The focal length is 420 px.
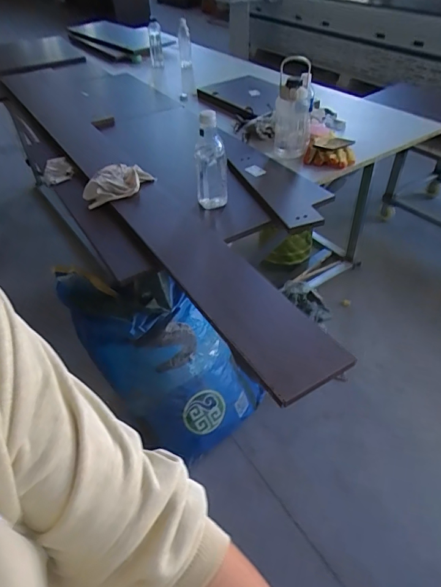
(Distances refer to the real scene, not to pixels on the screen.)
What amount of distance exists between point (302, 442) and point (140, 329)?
75.6 cm

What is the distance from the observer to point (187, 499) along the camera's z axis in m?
0.316

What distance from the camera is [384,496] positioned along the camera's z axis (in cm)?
140.6

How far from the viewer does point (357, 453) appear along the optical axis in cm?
151.5

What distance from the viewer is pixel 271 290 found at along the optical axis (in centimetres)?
87.2

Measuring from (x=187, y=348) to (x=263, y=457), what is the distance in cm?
55.2

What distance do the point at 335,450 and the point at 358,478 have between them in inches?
4.47

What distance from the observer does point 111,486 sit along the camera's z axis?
0.911 ft

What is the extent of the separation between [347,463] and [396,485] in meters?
0.167

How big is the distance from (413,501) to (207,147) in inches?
50.72

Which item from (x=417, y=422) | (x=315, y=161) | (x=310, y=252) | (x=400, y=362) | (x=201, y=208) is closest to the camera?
(x=201, y=208)

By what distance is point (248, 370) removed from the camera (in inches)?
62.11

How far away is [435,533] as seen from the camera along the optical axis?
1.294m

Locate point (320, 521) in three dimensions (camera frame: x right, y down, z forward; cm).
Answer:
(33.1, 76.1, 139.9)

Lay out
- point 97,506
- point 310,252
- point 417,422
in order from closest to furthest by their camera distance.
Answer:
point 97,506 → point 417,422 → point 310,252

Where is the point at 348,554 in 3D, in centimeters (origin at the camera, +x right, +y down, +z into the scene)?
(40.3, 82.0, 132.0)

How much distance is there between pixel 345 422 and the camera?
1.589m

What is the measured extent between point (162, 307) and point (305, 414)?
73.7cm

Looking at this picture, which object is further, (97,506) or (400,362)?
(400,362)

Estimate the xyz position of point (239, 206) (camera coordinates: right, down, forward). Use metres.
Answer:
(0.055, -0.257, 1.236)

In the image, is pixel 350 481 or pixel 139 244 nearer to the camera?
pixel 139 244

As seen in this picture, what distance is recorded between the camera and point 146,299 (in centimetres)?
127.2
